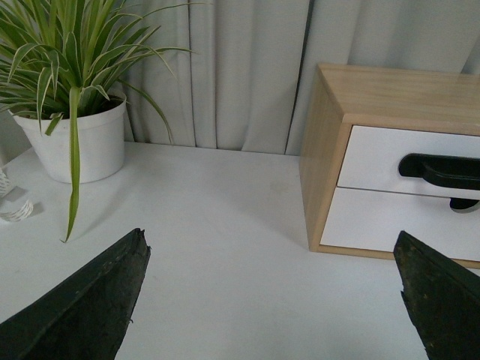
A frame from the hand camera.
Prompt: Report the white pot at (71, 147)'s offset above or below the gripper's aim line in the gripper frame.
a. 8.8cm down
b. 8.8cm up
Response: a

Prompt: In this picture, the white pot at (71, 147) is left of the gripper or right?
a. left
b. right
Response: a

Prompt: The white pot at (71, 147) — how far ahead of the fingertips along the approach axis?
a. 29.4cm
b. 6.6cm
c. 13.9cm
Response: a

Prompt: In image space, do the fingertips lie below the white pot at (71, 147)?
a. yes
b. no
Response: a

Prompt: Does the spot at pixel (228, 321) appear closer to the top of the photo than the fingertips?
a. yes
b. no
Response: b

